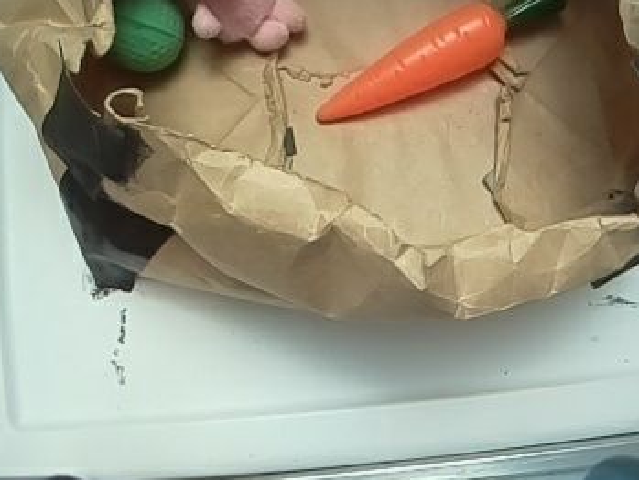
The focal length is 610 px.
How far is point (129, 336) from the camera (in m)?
0.288
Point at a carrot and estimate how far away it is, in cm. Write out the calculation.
Pixel: (464, 43)
Endpoints: (426, 27), (453, 79)
Apparent size = sqrt((453 - 426)^2 + (79 - 27)^2) = 59 px
Real size ≈ 2.7 cm
Distance from the camera = focal length * real size / apparent size = 610 * 2.7 / 59 = 27.9 cm
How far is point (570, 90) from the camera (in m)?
0.293
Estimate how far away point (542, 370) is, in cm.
28.3
